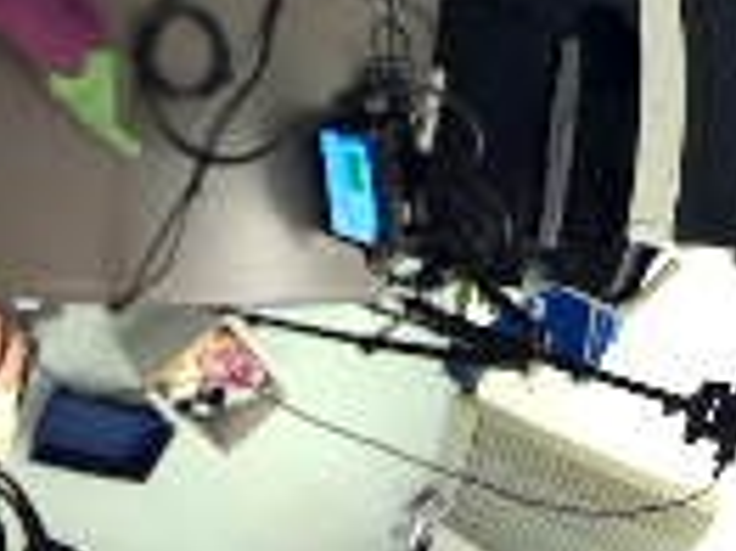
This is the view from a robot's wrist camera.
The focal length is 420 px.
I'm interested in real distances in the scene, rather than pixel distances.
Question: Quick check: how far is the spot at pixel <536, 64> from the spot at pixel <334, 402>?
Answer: about 140.3 centimeters

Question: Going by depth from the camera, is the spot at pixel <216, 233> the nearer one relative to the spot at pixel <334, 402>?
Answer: yes

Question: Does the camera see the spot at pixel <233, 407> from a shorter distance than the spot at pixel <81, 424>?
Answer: no

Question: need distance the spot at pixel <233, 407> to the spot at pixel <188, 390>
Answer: about 20.3 centimeters

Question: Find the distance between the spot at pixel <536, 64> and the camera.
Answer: about 75.7 centimeters

